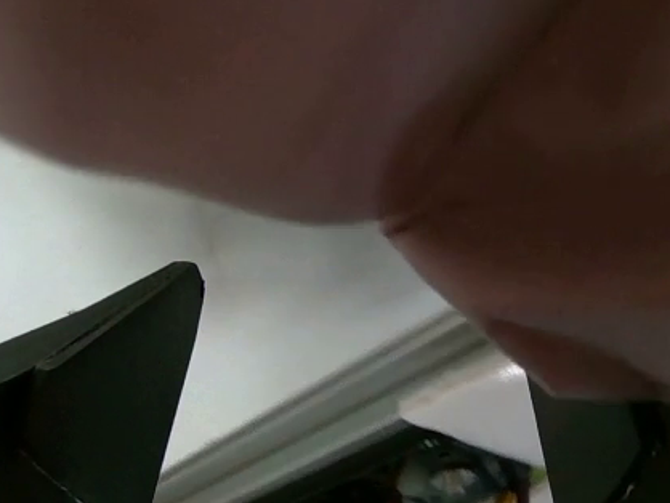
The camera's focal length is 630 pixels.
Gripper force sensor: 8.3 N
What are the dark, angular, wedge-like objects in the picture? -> They are the fingers of the gripper.
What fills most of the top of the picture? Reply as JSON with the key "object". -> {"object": "blurry brownish-pink shape, possibly skin or fabric"}
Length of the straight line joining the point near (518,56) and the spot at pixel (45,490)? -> 11.1 cm
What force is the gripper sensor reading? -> 8.3 N
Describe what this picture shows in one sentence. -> A close-up from a gripper camera shows a blurry brownish-pink shape above a plain white surface with a ridged pale edge, with dark gripper fingers on both sides and some clutter beyond.
